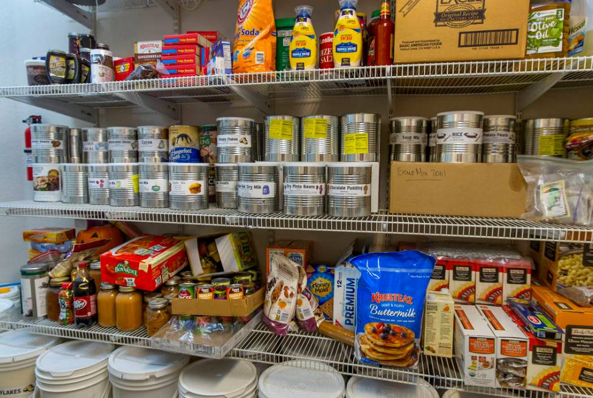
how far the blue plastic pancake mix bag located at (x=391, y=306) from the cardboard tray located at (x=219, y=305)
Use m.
0.61m
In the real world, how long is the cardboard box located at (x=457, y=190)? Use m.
0.45m
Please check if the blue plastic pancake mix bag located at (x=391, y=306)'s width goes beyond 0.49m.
no
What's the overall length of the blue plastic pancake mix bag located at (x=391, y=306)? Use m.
0.37m
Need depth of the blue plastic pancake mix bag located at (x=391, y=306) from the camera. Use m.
1.35m
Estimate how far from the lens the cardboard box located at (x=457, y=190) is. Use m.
1.36m
